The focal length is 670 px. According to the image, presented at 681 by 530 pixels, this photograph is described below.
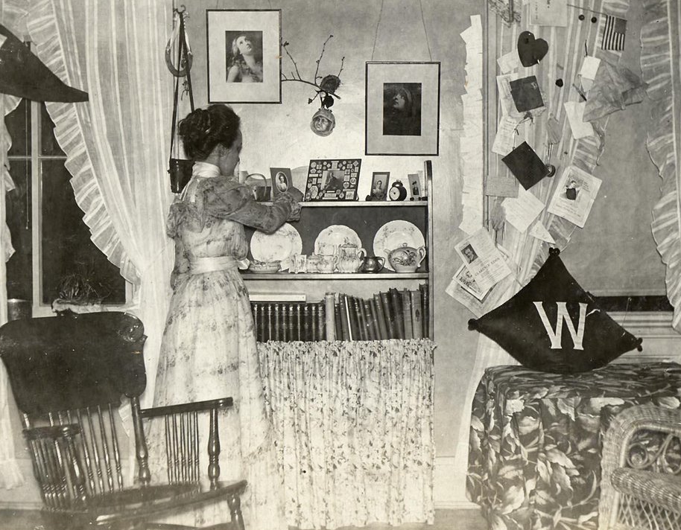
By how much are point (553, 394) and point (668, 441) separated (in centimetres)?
47

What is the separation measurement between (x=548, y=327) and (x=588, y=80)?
1.20 m

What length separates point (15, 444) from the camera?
3171 mm

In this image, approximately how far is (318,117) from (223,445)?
1.54m

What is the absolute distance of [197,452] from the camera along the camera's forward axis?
2.48 metres

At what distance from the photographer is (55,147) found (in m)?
3.20

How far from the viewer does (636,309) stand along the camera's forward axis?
10.6 ft

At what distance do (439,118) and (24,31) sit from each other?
6.49ft

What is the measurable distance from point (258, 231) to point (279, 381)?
72 centimetres

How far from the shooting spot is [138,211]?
3.16 meters

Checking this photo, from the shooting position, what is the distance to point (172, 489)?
95.3 inches

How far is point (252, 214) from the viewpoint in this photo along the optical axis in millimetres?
2761

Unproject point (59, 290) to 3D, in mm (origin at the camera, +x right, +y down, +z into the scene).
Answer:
(-1329, 122, 3160)

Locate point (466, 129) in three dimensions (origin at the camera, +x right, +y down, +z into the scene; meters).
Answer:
(0.61, -0.65, 3.22)

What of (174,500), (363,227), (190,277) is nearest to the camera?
(174,500)

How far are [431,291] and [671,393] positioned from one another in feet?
3.59

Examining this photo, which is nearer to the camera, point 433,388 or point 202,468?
point 202,468

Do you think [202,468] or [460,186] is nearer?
[202,468]

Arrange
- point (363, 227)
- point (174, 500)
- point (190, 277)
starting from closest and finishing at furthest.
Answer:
point (174, 500)
point (190, 277)
point (363, 227)

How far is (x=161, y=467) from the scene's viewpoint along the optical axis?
8.93ft

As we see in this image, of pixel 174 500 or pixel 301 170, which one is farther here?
pixel 301 170

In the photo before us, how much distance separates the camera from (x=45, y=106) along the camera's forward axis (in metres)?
3.16

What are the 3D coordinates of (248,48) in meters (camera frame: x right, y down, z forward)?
(-0.43, -1.02, 3.13)
